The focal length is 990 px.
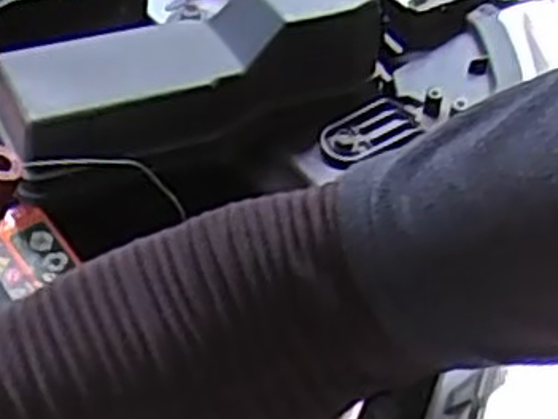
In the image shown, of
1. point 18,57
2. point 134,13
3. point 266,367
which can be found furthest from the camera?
point 134,13

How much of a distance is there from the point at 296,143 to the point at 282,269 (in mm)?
243

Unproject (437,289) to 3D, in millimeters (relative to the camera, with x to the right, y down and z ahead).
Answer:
(51, 26, 322)

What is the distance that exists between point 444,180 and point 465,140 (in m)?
0.02

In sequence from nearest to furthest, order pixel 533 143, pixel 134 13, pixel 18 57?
pixel 533 143, pixel 18 57, pixel 134 13

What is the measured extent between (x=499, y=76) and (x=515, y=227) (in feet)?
1.02

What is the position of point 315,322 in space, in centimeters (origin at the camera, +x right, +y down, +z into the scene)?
(1.2, 3.9, 33.9)

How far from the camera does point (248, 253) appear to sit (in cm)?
34.4

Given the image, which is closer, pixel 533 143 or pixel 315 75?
pixel 533 143

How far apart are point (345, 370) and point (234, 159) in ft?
0.76

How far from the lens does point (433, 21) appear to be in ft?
2.19

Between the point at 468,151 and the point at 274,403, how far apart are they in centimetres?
11.1

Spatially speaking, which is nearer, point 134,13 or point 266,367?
point 266,367

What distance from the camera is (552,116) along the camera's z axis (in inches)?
12.32

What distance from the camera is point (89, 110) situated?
0.50 m

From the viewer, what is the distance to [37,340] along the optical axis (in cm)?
32.7

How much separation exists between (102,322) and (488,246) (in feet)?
0.42

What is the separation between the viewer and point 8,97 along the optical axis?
52.4cm

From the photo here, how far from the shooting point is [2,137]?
0.53m

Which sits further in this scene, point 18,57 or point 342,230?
point 18,57

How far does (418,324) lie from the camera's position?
0.33 m

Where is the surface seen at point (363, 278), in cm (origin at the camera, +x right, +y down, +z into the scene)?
(2.8, 2.3, 33.3)

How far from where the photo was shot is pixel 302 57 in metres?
0.55
